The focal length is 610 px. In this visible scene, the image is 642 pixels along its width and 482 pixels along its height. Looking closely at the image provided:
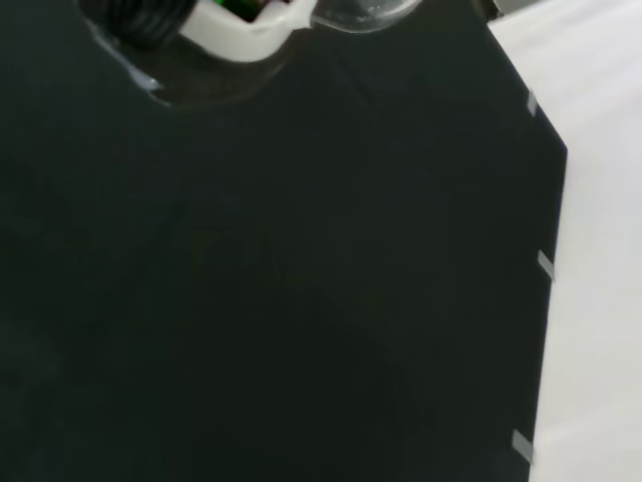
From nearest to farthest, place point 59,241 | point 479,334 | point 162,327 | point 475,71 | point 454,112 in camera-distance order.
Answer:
point 59,241 < point 162,327 < point 479,334 < point 454,112 < point 475,71

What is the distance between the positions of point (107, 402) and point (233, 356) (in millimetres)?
95

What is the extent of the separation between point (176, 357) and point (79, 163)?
13.7 cm

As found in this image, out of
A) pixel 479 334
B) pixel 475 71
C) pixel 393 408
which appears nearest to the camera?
pixel 393 408

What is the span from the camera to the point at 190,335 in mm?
410

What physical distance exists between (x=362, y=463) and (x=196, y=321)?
0.189m

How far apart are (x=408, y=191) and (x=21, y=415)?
42.7 cm

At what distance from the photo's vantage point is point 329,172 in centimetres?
55.6

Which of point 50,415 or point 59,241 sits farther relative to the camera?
point 59,241

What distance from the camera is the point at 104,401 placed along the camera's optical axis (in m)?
0.359

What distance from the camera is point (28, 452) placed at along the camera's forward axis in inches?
12.75

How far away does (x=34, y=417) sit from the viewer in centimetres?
33.0

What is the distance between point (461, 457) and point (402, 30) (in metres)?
0.469

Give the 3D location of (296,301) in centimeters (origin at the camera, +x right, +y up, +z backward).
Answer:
(-2.2, -4.8, -48.7)

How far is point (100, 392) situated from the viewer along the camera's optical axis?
359 mm

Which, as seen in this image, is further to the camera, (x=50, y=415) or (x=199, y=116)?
(x=199, y=116)

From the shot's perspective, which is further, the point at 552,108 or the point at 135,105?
the point at 552,108

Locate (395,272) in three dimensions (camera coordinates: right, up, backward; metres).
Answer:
(0.069, -0.030, -0.591)

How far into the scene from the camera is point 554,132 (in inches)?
38.43

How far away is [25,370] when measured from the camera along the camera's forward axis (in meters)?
0.332

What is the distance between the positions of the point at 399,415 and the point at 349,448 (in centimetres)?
7.2

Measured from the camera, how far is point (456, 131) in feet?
2.451

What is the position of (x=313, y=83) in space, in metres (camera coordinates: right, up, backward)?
(-0.010, 0.147, -0.570)
